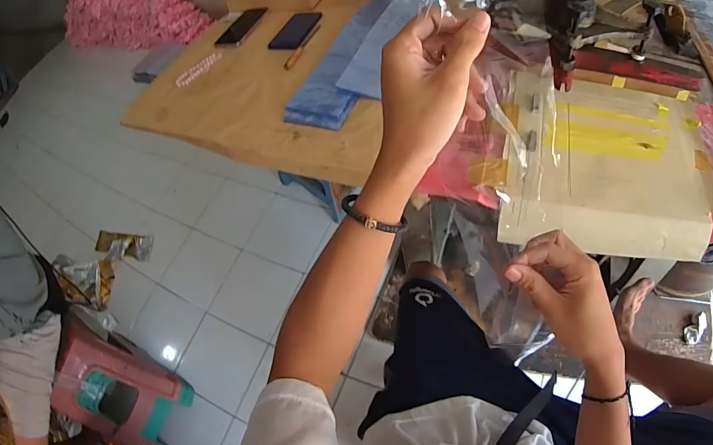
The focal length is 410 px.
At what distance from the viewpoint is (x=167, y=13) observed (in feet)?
8.074

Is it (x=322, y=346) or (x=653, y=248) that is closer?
(x=322, y=346)

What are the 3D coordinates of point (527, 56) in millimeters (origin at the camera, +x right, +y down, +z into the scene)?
(124, -121, 264)

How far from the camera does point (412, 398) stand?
56.7 cm

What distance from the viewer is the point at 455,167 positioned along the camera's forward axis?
21.29 inches

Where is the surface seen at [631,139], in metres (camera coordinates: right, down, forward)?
(0.410, -0.114, 0.505)

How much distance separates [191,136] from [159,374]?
2.815 ft

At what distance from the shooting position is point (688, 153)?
0.469 metres

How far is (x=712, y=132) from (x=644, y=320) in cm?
88.4

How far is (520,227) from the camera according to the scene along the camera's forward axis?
19.19 inches

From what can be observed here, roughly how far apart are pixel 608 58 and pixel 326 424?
0.617 meters

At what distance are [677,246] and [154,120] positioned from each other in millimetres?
898

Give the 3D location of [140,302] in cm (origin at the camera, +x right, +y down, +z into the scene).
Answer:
(-88.7, 35.3, 149.2)

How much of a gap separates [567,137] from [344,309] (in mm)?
417

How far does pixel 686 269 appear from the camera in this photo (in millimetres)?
886

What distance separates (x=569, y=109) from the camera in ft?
1.845

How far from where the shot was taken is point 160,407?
1109 millimetres

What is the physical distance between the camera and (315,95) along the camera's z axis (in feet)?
2.147

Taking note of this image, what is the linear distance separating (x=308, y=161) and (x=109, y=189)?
1683 mm
